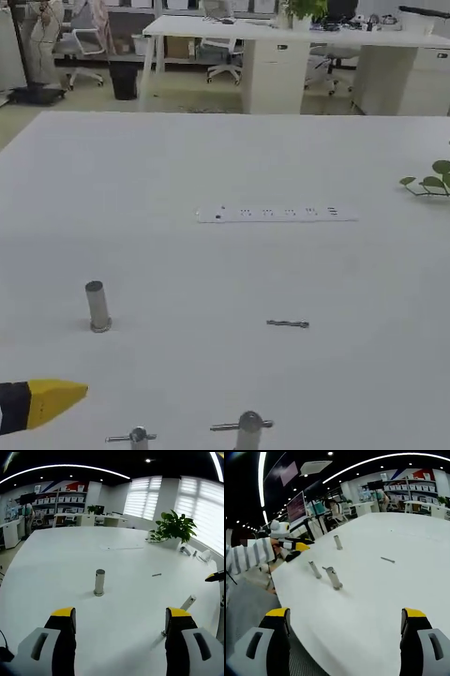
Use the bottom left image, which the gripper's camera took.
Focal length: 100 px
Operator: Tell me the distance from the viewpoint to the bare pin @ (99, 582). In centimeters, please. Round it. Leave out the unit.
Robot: 21
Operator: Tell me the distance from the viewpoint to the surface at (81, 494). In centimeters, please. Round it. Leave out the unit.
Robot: 390
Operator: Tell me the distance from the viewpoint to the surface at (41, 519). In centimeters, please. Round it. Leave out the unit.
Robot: 307
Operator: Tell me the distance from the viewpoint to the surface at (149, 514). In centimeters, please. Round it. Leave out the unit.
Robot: 291
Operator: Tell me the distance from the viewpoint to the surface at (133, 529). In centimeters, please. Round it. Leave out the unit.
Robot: 125
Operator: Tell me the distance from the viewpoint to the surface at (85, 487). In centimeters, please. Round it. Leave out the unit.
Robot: 377
